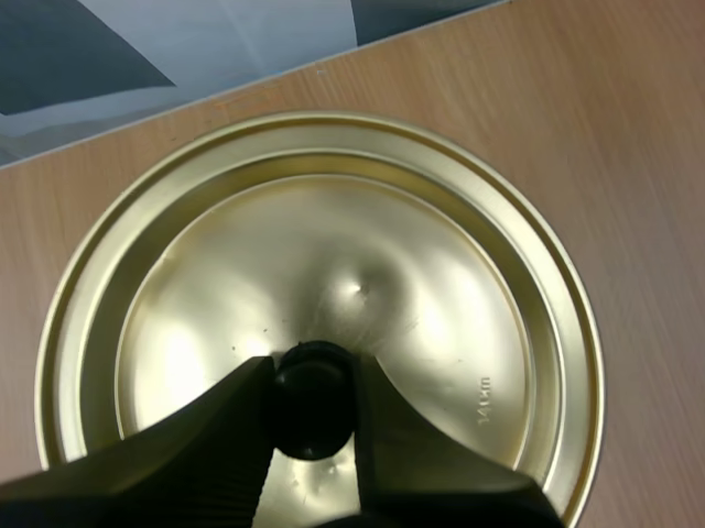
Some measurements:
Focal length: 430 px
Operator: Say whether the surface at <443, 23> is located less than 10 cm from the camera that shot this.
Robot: no
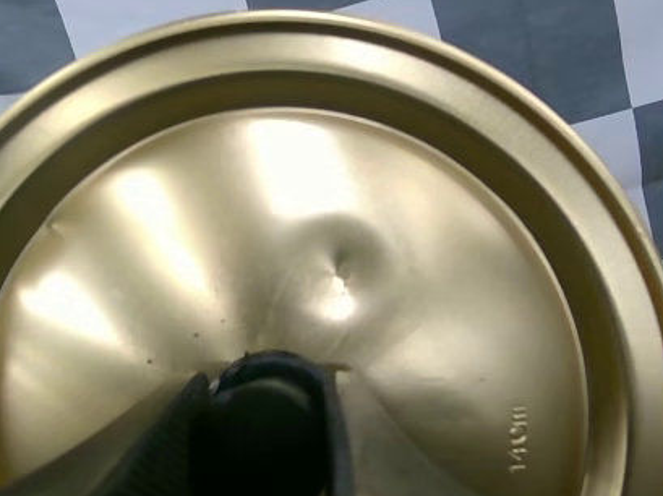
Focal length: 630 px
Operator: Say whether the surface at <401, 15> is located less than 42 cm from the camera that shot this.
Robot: no
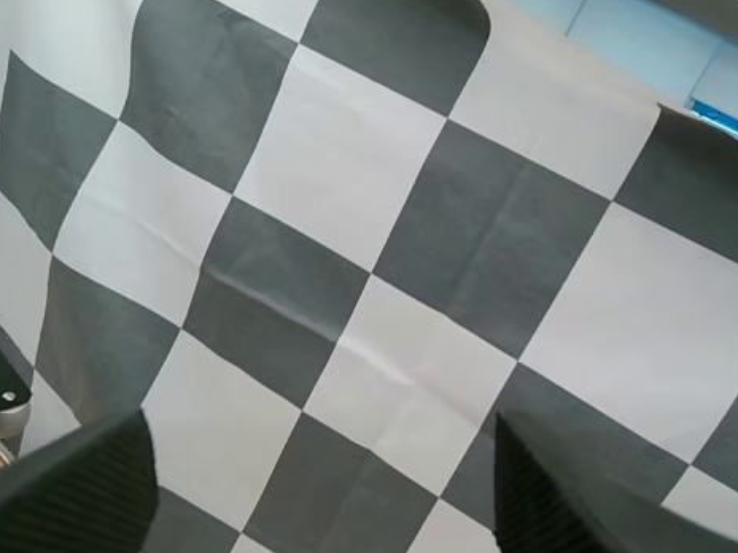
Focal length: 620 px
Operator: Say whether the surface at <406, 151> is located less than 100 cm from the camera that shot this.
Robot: yes
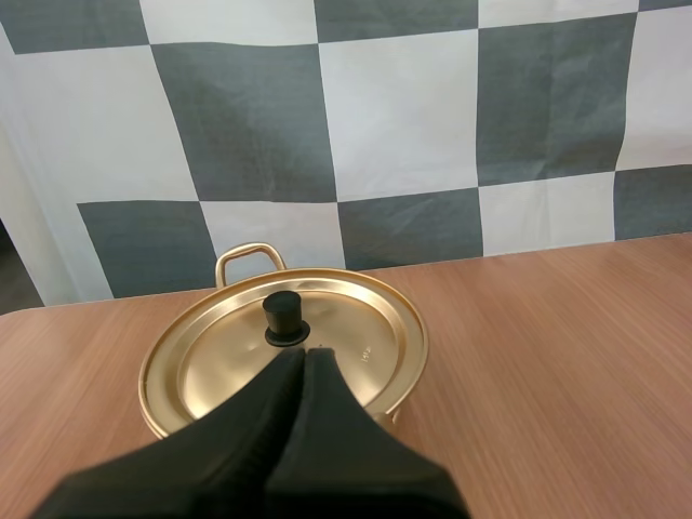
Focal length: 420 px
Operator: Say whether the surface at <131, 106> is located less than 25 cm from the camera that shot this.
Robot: no
